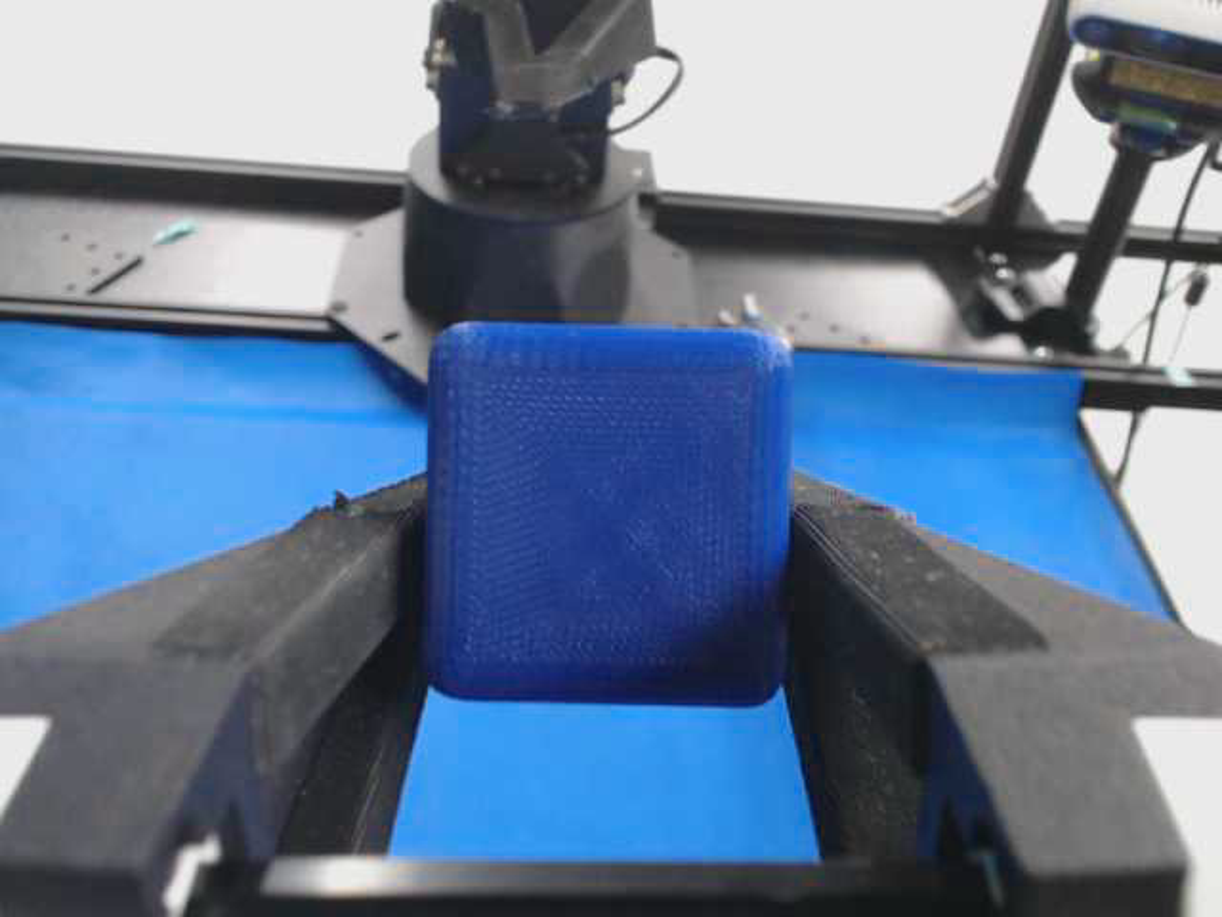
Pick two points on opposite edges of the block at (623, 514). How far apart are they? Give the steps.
Physical span ≈ 3.9 cm
Edges: (429, 511), (792, 518)
Span in the image = √((792 - 429)² + (518 - 511)²) = 363 px
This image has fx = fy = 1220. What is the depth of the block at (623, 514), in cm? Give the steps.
Distance from the camera = focal length × physical span / span in the image = 1220 × 3.9 / 363 = 13.1 cm
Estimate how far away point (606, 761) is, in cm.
47.9
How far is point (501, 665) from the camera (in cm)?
12.9
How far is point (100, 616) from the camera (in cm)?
10.2
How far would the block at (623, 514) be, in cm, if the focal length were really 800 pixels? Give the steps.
Distance from the camera = focal length × physical span / span in the image = 800 × 3.9 / 363 = 8.6 cm
